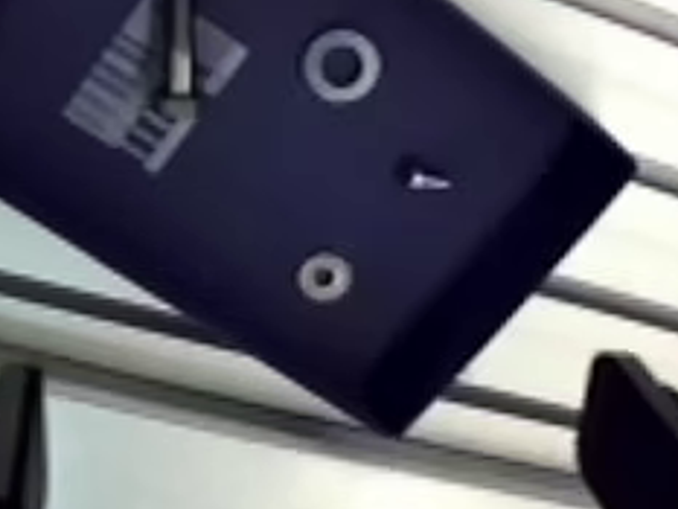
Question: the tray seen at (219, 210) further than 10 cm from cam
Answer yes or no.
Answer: Yes.

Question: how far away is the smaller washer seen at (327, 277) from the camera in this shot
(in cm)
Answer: That's 37.5 cm.

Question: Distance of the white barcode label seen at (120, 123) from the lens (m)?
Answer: Roughly 0.341 m.

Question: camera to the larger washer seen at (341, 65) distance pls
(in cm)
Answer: Roughly 34.4 cm from the viewpoint.

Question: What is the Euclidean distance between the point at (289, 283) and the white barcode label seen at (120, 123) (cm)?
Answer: Roughly 7.9 cm in a straight line.

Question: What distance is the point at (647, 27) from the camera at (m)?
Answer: The camera is 0.366 m from the point at (647, 27).

